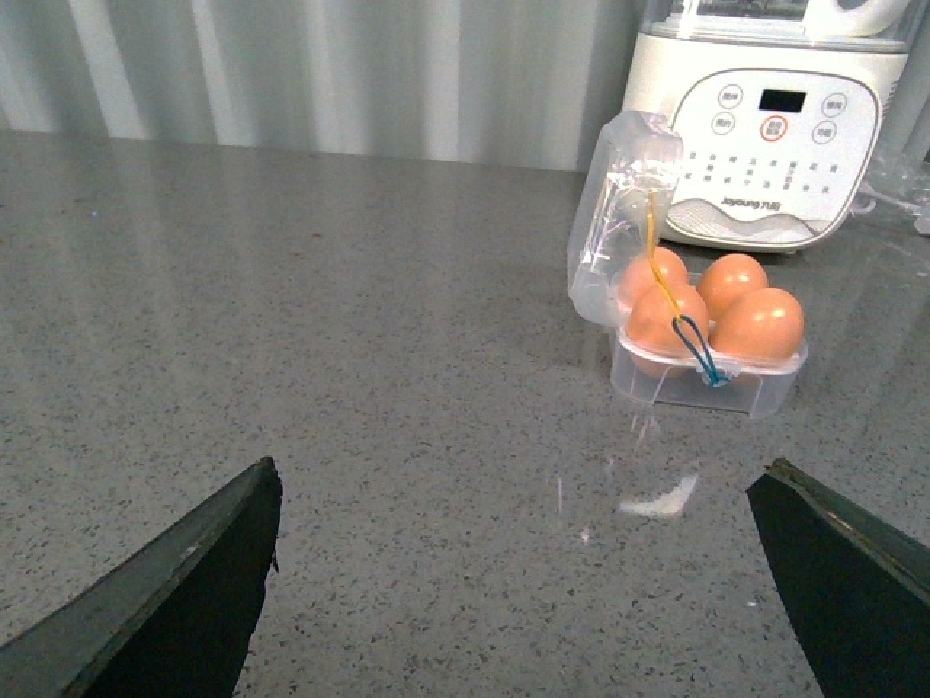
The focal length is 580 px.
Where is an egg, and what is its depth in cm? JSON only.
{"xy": [760, 327], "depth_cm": 30.2}
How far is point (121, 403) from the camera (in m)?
0.305
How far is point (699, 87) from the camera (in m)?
0.442
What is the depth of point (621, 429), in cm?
30.8
